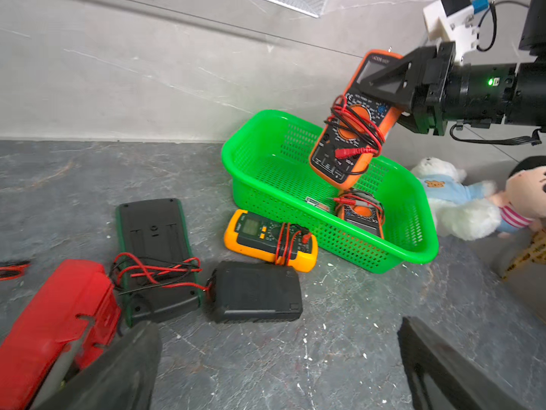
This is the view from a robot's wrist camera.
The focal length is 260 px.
Could you estimate how far the basket at pixel (349, 238) is from the camera? Answer: Around 40.1 cm.
Could you estimate how far the orange multimeter at pixel (349, 139) is from the camera? Answer: Around 33.6 cm.
Could you estimate how far the spot at (50, 180) is from the camera? Answer: Around 40.0 cm.
Could you estimate how far the spot at (351, 36) is from the camera? Answer: Around 57.9 cm.
Could you estimate how far the spot at (525, 319) is from the camera? Answer: Around 48.2 cm.
Could you estimate how far the spot at (90, 230) is from the camera? Answer: Around 36.5 cm.
From the camera's point of view, is the spot at (178, 246) or the spot at (91, 90) farther away? Answer: The spot at (91, 90).
So how far is the orange multimeter at pixel (349, 139) from the basket at pixel (349, 238)? Answer: Around 14.7 cm.
